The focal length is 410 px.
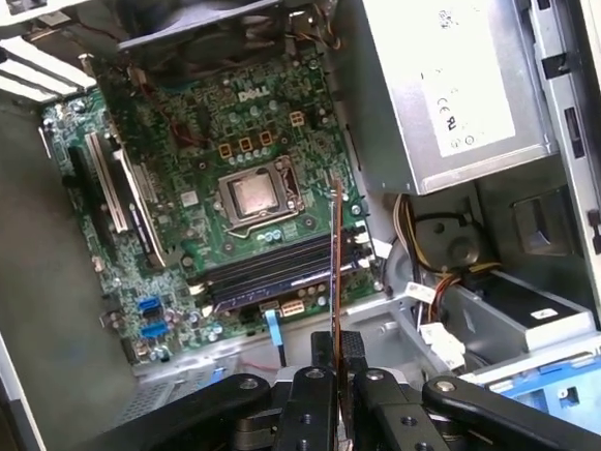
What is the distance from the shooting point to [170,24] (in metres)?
0.212

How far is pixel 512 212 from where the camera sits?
0.232 m

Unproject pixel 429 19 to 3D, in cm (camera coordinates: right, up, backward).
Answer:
(6.8, 10.9, -21.3)

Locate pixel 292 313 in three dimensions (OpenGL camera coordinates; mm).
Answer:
(-7, -79, -365)

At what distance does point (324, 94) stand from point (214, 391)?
0.299 meters

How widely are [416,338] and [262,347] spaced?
0.162 meters

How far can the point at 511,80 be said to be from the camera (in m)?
0.217

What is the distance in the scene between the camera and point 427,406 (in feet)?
0.343

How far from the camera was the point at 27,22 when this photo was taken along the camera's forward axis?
20.0 cm

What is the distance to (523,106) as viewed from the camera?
8.63 inches

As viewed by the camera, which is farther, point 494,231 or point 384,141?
point 494,231

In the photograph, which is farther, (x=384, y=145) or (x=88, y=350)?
(x=88, y=350)

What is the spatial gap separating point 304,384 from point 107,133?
0.311m

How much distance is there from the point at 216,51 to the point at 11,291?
205 millimetres

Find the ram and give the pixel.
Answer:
(335, 260)

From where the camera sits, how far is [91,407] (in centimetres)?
30.7

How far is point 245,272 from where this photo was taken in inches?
14.33

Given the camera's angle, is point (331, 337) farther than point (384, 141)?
No
